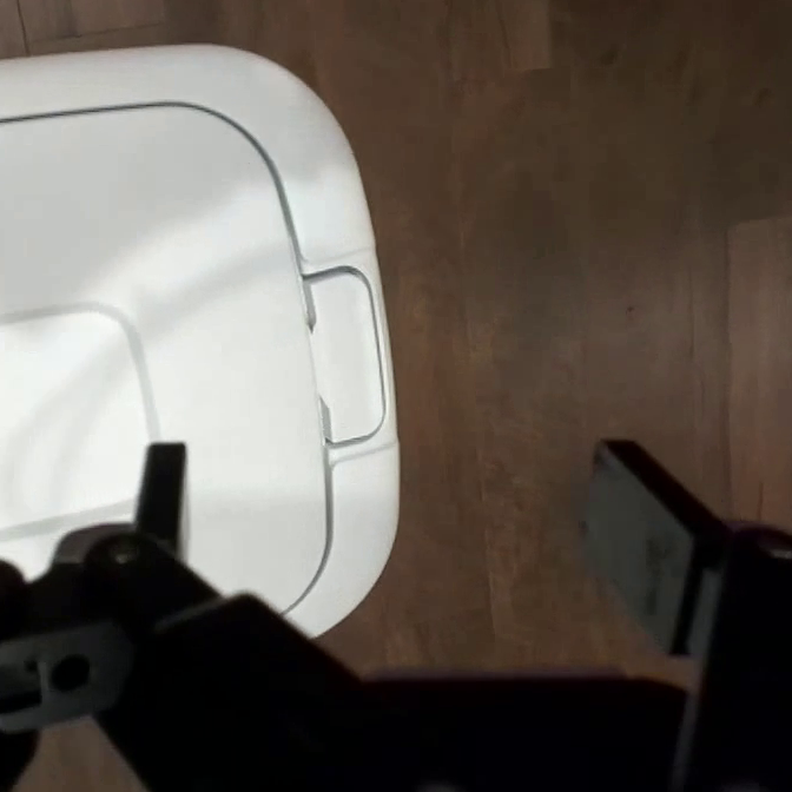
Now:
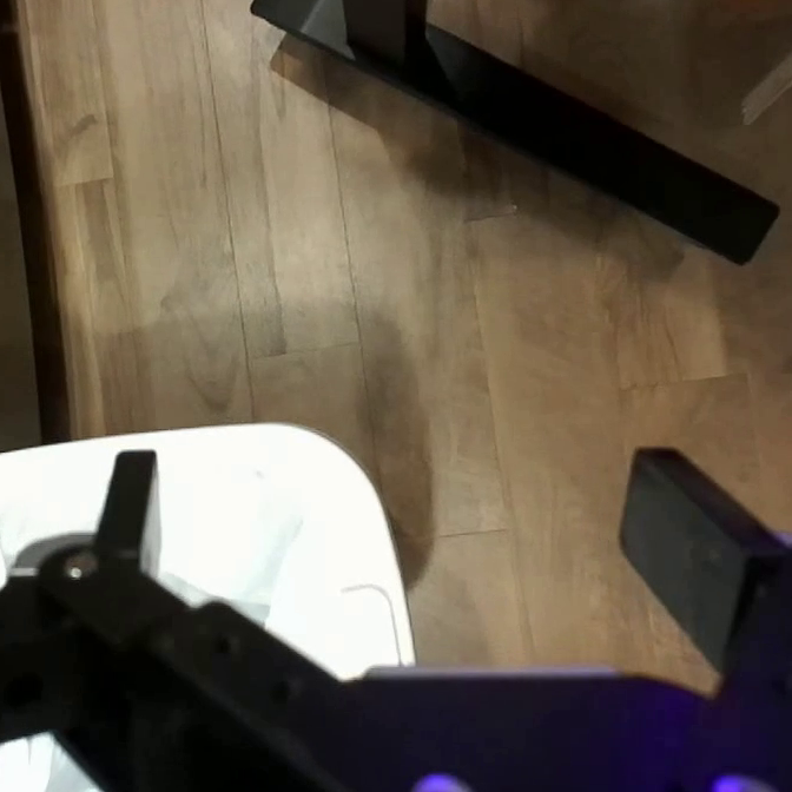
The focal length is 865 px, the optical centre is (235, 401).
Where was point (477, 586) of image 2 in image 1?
hidden
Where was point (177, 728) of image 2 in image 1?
on the gripper
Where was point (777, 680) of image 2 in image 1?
on the gripper
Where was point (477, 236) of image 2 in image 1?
out of view
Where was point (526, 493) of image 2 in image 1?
hidden
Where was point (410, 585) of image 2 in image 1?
hidden
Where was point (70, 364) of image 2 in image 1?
out of view
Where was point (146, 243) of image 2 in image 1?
out of view
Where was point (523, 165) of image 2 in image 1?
out of view
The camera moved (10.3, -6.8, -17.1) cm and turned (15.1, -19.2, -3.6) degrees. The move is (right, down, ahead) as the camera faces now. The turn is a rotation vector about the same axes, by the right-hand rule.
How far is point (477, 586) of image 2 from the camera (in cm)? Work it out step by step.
Match in image 1: hidden, so can't triangulate
Depth by eye ≈ 109.6 cm
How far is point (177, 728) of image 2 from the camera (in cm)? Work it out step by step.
Match in image 1: it moves with the camera, so can't triangulate
Depth by eye ≈ 9.2 cm
